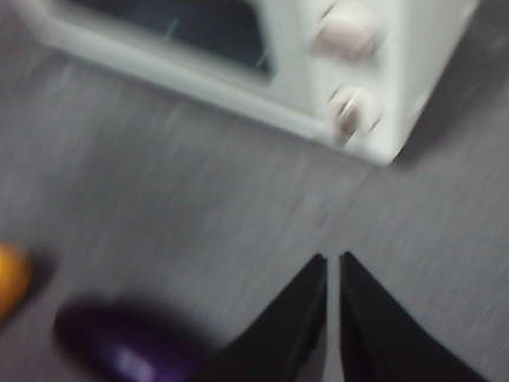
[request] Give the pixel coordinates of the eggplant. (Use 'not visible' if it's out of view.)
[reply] <124, 354>
